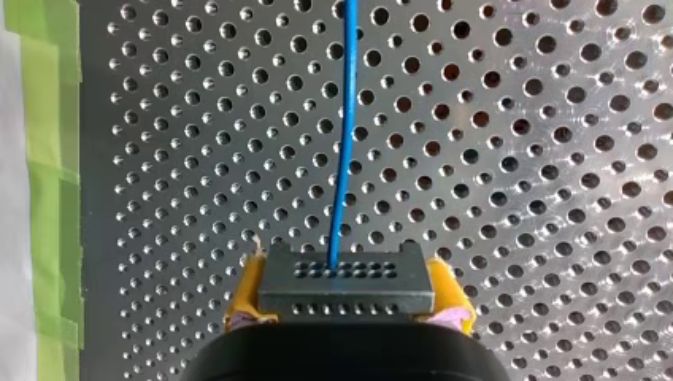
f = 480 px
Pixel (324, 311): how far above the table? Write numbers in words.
sixteen centimetres
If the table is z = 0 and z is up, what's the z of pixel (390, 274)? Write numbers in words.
fifteen centimetres
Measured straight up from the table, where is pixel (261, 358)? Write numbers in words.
twenty centimetres
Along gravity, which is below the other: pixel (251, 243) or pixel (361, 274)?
pixel (251, 243)
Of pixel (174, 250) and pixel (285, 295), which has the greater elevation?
pixel (285, 295)
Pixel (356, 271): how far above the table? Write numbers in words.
fifteen centimetres
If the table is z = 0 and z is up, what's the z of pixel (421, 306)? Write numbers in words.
sixteen centimetres
